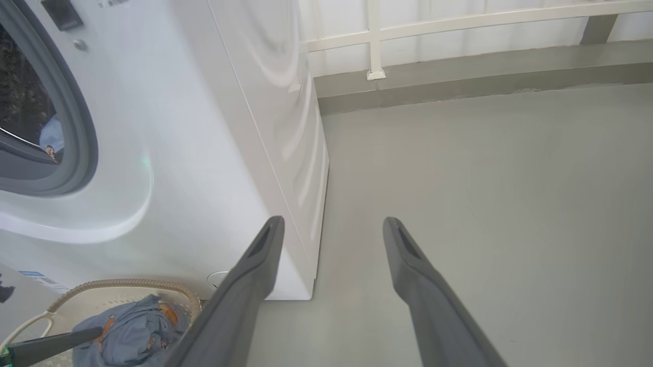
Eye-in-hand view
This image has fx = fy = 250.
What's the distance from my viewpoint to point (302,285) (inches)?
~14.9 inches

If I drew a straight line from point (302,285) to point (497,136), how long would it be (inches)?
~25.1 inches

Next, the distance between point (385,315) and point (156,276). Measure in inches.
~14.5 inches

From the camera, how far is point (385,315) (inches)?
~15.2 inches

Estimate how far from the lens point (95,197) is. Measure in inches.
~12.0 inches

